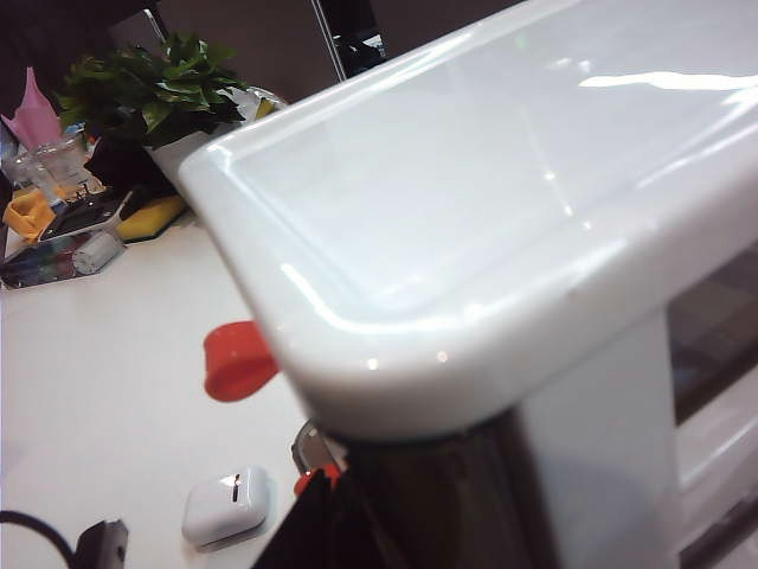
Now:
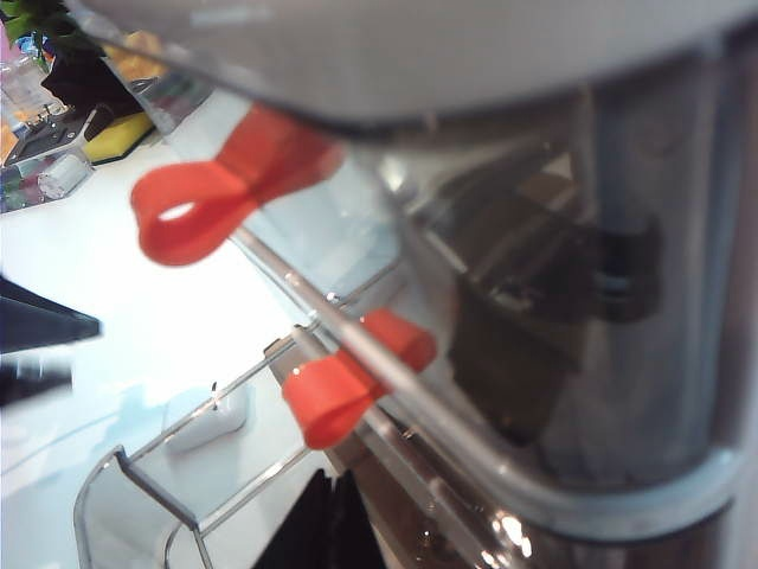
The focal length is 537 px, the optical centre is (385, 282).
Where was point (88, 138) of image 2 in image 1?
[123, 217]
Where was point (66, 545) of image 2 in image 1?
out of view
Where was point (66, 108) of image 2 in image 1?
[104, 188]
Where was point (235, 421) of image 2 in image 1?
[255, 517]
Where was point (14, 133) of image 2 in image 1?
[52, 208]
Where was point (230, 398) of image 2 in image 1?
[252, 493]
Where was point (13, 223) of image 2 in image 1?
[44, 296]
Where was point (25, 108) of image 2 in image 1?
[64, 185]
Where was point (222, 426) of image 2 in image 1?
[242, 520]
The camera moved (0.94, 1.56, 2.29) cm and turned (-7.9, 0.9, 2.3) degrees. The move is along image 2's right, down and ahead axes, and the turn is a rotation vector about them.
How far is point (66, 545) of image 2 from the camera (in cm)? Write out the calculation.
In image 1: out of view, so can't triangulate
Depth ~ 32.7 cm
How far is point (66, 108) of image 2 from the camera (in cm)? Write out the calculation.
In image 1: (104, 188)
Lens distortion: small
Without the rotation = (104, 188) rotated by (7.9, -0.9, -2.3) degrees = (78, 120)
Parallax in x = 78 - 66 = 12 px
Pixels from centre = 78 - 385 = -307 px
Depth = (focal length * move right - pixels from centre * move ahead) / parallax = (537 * 0.94 - (-307) * 2.29) / 12 = (504.78 - (-703.03)) / 12 = 1207.81 / 12 = 100.7 cm
